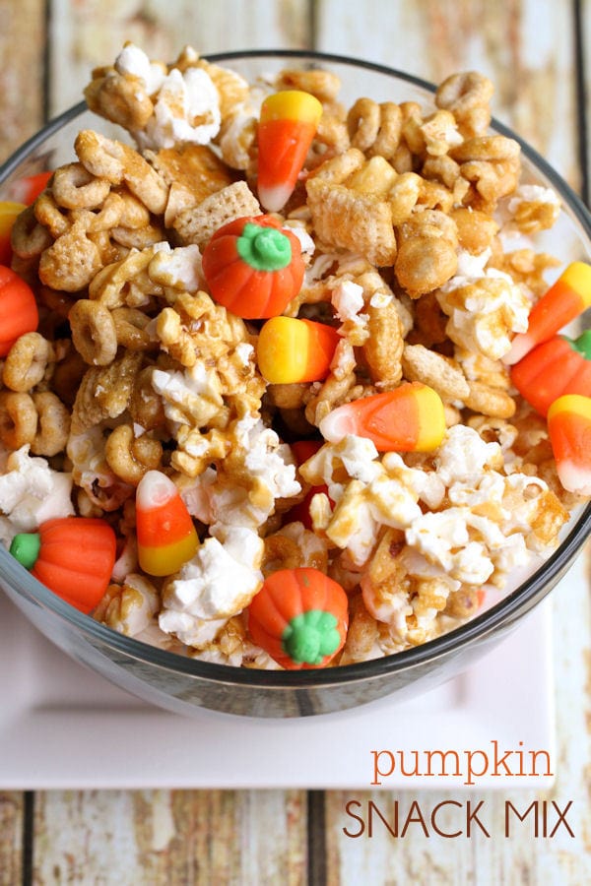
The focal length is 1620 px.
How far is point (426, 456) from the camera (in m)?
0.305
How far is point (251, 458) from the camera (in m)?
0.296
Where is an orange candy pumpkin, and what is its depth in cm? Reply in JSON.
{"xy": [70, 558], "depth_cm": 30.3}
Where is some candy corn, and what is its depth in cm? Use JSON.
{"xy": [391, 419], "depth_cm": 29.8}
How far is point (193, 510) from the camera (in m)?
0.305
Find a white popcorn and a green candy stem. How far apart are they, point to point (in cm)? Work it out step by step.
White popcorn: at (213, 586), depth ≈ 28.8 cm
Green candy stem: at (310, 637), depth ≈ 28.4 cm
Difference in the image plane ≈ 1.9 cm
Depth difference = 28.8 − 28.4 = 0.4 cm
Distance = √(difference in the image plane² + depth difference²) = √(1.9² + 0.4²) = 1.9 cm
